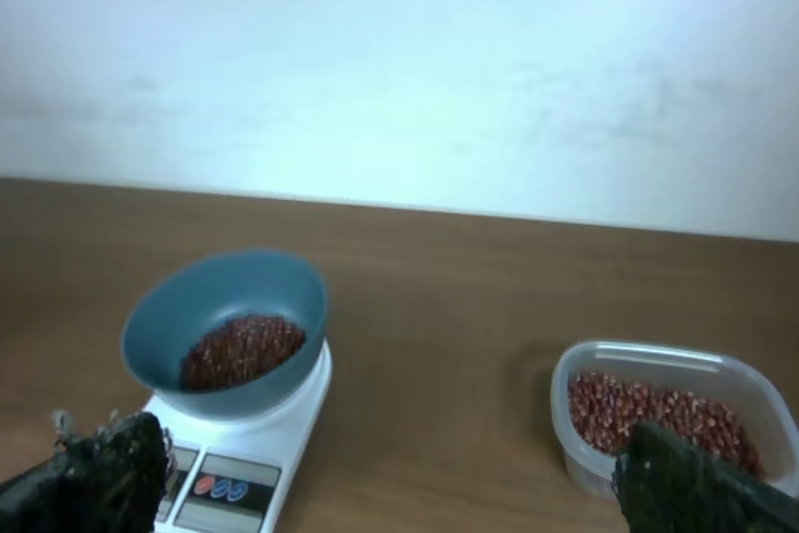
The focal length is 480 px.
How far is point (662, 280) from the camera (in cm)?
56.0
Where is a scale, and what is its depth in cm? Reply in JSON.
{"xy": [236, 453], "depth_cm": 38.8}
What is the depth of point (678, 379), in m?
0.389
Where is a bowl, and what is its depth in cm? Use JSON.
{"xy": [249, 282], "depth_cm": 47.3}
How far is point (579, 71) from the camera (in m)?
0.541
